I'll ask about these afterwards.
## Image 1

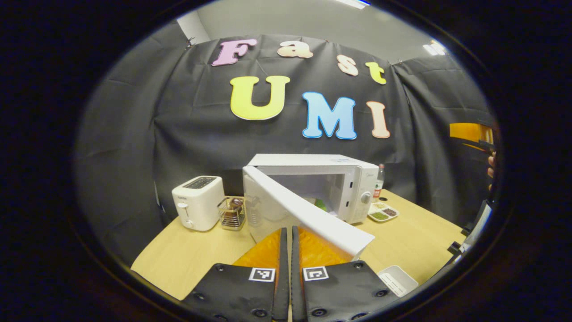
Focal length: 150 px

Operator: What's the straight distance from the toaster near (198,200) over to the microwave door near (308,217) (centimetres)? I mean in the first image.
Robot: About 41 centimeters
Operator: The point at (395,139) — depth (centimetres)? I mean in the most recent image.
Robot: About 89 centimeters
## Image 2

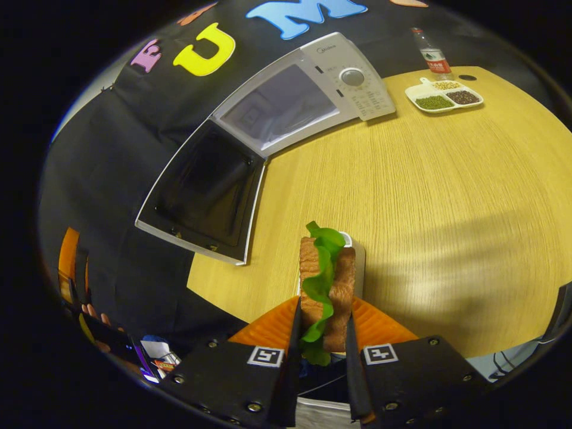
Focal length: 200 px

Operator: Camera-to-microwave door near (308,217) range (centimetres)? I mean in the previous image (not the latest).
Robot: About 14 centimeters
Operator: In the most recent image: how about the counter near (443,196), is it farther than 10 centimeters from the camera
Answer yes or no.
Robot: Yes
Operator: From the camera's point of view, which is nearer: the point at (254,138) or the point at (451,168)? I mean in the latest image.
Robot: The point at (451,168)
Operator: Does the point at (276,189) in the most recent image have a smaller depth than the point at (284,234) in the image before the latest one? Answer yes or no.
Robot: No
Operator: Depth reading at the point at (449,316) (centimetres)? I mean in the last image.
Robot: About 12 centimeters
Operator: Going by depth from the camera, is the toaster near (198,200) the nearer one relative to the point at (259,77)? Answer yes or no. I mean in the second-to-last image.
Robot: Yes
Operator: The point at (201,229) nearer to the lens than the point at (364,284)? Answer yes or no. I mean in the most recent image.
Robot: No
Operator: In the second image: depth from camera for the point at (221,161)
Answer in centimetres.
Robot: About 42 centimeters
